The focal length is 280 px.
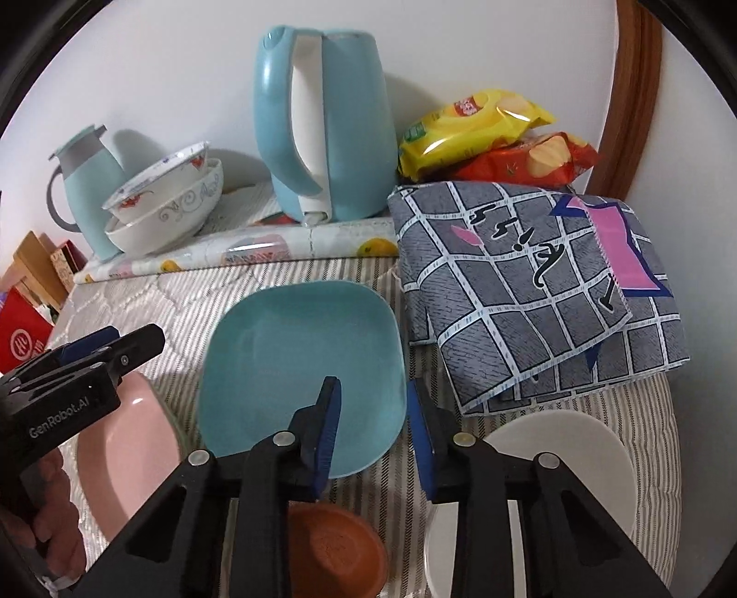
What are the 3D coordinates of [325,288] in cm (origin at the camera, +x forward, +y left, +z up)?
(21.3, 3.7, 1.9)

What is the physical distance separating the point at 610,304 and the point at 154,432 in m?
0.39

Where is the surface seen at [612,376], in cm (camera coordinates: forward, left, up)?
(16.6, -19.5, -5.2)

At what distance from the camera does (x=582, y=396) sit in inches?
6.70

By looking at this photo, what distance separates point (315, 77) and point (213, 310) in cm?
23.3

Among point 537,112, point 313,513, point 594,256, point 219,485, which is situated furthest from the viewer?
point 537,112

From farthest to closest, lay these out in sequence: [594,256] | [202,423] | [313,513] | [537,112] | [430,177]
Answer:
[430,177]
[537,112]
[594,256]
[202,423]
[313,513]

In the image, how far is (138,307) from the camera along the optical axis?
26.0cm

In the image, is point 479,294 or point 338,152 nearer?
point 479,294

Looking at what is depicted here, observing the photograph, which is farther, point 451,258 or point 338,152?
point 338,152

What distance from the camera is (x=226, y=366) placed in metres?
0.19

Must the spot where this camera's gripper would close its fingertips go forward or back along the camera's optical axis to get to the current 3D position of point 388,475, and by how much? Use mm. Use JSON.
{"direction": "forward", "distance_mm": 28}

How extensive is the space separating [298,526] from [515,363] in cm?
15.2

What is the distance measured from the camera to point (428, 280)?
0.18 metres

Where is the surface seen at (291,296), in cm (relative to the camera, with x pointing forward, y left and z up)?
(21.7, 6.5, 1.3)

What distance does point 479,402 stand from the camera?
0.14 meters

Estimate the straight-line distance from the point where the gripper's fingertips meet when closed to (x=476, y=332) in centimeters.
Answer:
6.3

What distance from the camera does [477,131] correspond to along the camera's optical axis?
237 millimetres

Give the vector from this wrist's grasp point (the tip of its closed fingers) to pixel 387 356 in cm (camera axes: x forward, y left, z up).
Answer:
(5.7, -0.8, 0.8)

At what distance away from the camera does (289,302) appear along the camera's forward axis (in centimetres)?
21.8

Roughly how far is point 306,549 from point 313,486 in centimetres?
11.6

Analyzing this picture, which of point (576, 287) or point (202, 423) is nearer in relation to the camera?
point (202, 423)

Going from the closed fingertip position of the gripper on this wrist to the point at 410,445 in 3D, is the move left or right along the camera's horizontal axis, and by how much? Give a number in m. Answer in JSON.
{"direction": "right", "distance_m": 0.023}

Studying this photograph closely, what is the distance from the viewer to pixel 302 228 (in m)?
0.25

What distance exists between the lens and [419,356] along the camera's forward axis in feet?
0.67

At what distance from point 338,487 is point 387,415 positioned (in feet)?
0.19

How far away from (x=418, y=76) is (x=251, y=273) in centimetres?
32.5
